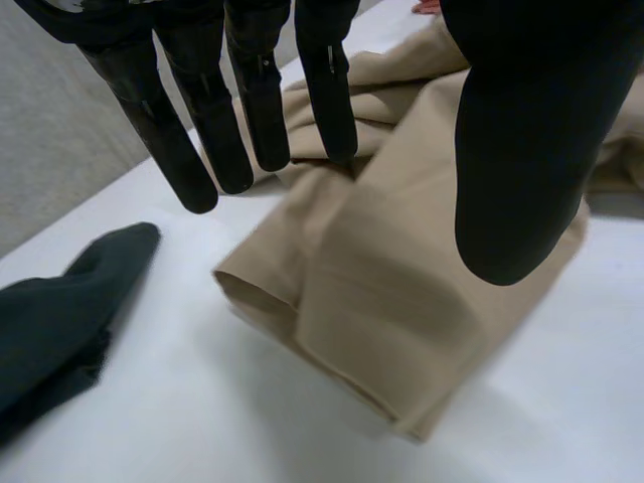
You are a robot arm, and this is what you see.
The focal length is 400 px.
[request] Which of these two is further from the camera: the spot at (57, 239), the spot at (194, 340)?
1: the spot at (57, 239)
2: the spot at (194, 340)
[reply] 1
[request] Tell me if the spot at (242, 381) is nearer to the camera than 100 millimetres.
1: Yes
2: No
[reply] 2
[request] Tell me the distance between the camera and the spot at (60, 110).
1: 263 millimetres
2: 523 millimetres
[reply] 2
[request] Which one is less deep in the scene, the spot at (51, 127) or the spot at (161, 354)?
1: the spot at (51, 127)
2: the spot at (161, 354)
[reply] 2
[request] So how far away from us is the spot at (59, 410) in this picture?
1: 245 millimetres
2: 174 millimetres
[reply] 1
[request] Find the distance between the spot at (194, 340) and the spot at (51, 127).
1: 231 millimetres
2: 446 millimetres
[reply] 2
